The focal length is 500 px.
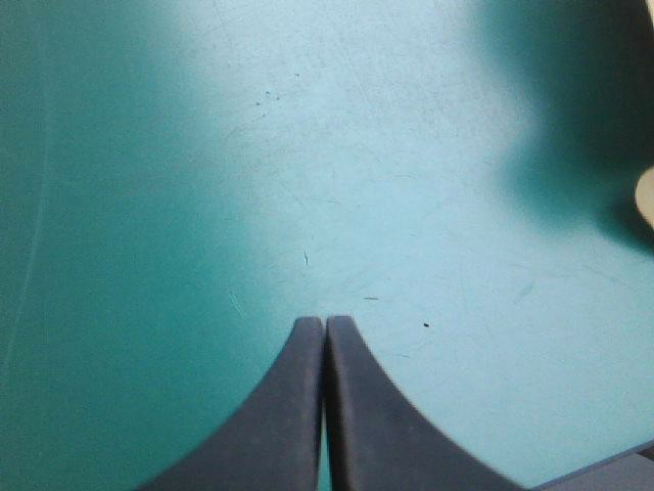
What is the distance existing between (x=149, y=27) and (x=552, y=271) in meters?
0.358

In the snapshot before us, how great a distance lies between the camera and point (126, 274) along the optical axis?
12.93 inches

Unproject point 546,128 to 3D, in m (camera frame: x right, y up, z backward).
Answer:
(0.160, 0.066, -0.365)

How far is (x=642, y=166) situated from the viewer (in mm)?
350

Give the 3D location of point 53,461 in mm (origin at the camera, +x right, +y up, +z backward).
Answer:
(-149, -134, -283)

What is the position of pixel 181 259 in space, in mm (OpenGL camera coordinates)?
(-93, -26, -332)

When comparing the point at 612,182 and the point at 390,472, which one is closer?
the point at 390,472

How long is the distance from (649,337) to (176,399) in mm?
279

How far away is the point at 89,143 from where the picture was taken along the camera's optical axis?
1.222ft

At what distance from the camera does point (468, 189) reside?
0.346 m

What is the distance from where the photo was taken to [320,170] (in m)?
0.357

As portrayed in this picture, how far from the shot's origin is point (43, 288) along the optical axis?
0.326 meters

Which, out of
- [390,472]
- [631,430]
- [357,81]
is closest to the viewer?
[390,472]

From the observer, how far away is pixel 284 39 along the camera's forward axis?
0.409 metres

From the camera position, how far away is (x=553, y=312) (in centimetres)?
30.9

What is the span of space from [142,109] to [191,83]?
1.67 inches

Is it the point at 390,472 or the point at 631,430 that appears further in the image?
the point at 631,430

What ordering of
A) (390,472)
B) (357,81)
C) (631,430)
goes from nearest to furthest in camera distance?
(390,472)
(631,430)
(357,81)

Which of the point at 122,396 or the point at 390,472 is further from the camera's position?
the point at 122,396

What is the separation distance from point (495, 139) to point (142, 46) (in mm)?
284

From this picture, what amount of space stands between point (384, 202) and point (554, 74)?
0.558 feet

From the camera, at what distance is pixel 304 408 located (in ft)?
0.257

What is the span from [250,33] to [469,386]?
31.0cm
